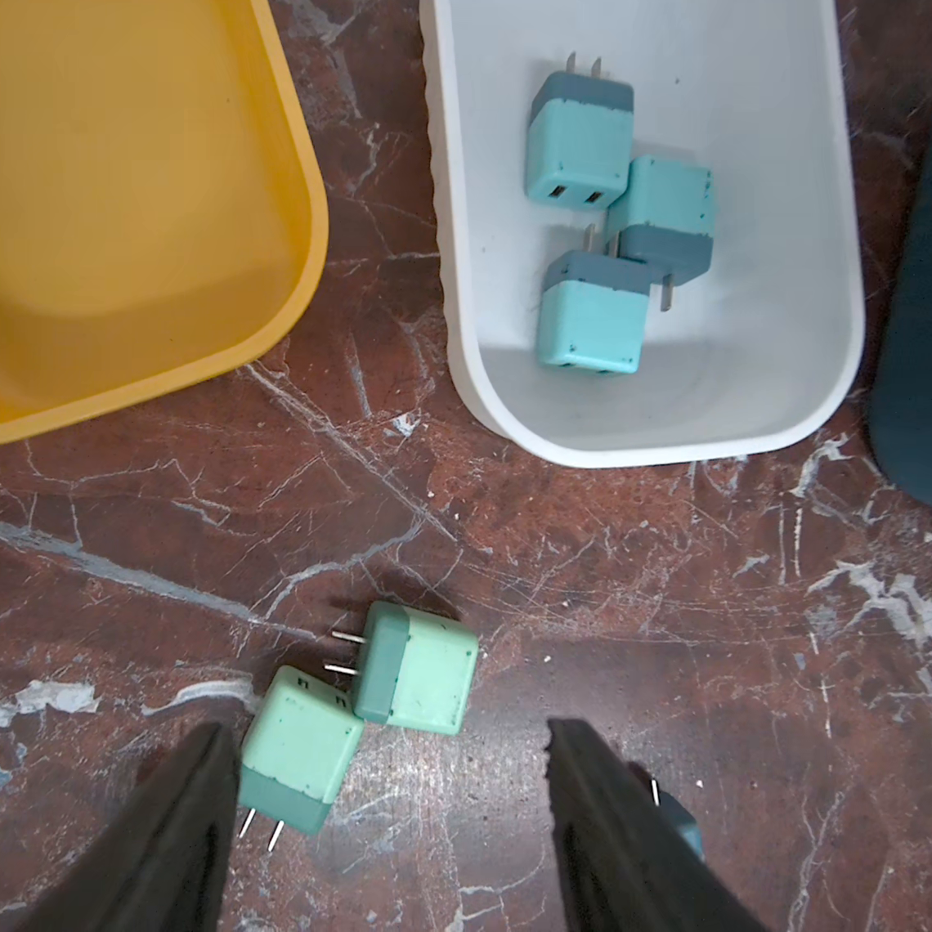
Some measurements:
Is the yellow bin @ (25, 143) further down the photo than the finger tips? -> No.
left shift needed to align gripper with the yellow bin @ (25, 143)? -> Yes
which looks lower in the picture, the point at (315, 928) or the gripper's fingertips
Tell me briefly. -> The point at (315, 928) is lower in the picture.
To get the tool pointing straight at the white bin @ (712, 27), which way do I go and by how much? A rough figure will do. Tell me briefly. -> Approximately 6 inches to the right and 5 inches up.
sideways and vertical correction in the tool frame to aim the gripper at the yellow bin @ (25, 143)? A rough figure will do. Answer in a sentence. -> The gripper should go 6 inches to the left and 3 inches up.
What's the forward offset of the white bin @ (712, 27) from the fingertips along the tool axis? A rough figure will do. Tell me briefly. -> The white bin @ (712, 27): 10 inches.
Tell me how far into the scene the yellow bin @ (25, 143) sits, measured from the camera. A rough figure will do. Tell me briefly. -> About 9 inches.
